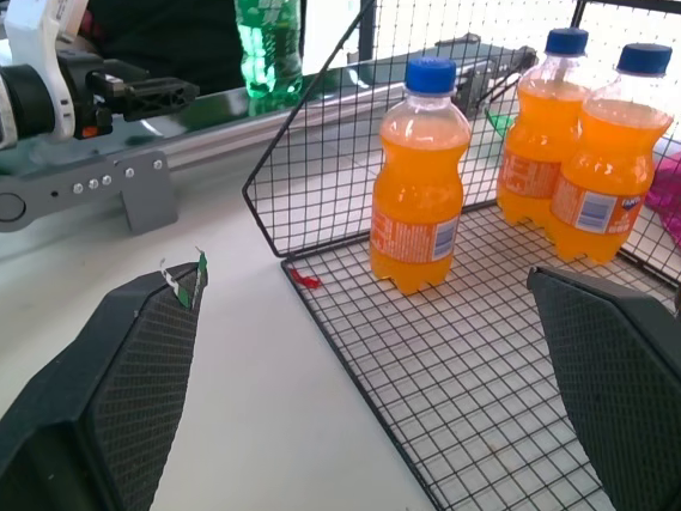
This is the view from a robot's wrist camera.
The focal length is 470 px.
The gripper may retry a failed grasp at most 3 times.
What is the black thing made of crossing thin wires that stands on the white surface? A wire mesh rack
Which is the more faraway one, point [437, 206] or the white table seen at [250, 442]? Point [437, 206]
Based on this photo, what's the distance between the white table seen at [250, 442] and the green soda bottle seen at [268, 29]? 38.1 centimeters
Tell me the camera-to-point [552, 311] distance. 9.3 centimeters
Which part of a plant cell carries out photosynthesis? The chloroplast
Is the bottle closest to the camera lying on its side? No, it's upright.
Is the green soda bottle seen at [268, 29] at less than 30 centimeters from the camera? Nope
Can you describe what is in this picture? Bottles of orange drink with blue caps stand on a black wire mesh rack on a white table, with a green bottle and another robot gripper in the background.
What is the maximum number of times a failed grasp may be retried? A failed grasp may be retried at most 3 times.
